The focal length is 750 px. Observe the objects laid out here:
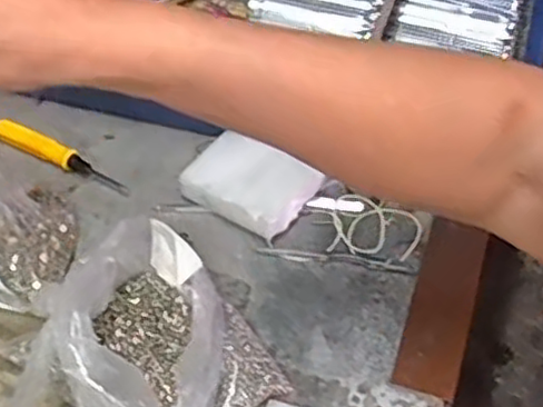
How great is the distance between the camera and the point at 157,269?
0.488 metres

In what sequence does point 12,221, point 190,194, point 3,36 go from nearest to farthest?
point 3,36 → point 12,221 → point 190,194

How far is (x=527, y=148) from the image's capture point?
0.298 meters

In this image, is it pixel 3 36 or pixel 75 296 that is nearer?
pixel 3 36

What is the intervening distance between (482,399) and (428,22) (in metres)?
0.694

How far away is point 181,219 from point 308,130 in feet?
0.732

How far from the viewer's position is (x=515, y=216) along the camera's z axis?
0.317 meters

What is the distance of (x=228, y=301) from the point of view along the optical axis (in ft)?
1.576

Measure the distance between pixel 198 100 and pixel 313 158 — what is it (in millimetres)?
57

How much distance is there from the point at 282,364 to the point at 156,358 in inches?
2.93

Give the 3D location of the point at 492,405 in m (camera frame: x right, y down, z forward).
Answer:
(0.323, 0.296, 1.062)

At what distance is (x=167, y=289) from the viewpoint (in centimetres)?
47.5

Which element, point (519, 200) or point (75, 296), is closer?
point (519, 200)

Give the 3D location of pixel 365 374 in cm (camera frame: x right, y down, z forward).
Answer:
(5.7, 10.3, 44.5)

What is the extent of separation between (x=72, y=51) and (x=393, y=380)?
265mm

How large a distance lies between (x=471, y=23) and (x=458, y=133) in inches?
11.12

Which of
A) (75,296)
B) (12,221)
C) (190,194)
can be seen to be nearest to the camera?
(75,296)

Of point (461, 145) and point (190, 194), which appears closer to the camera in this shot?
point (461, 145)

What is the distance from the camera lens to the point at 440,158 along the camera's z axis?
1.018ft

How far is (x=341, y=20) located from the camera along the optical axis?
0.567m

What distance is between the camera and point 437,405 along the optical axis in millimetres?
428

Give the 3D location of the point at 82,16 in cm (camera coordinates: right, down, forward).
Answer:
(-7.2, -7.2, 29.8)

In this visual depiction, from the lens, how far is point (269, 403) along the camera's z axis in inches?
16.98
